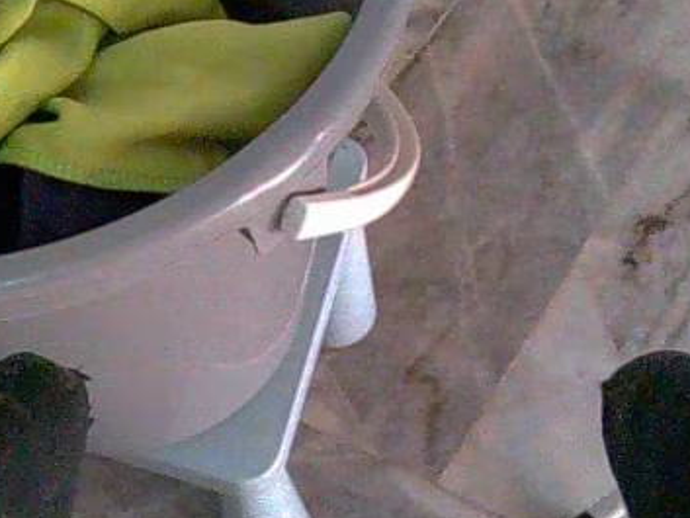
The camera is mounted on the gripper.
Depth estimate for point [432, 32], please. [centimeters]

107.7 cm

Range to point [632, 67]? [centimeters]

105.8 cm

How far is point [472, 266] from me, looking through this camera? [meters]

0.907 m

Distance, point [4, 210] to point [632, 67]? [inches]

37.7 in

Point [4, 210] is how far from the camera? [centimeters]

26.4 cm

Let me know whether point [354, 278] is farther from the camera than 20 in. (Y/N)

Y

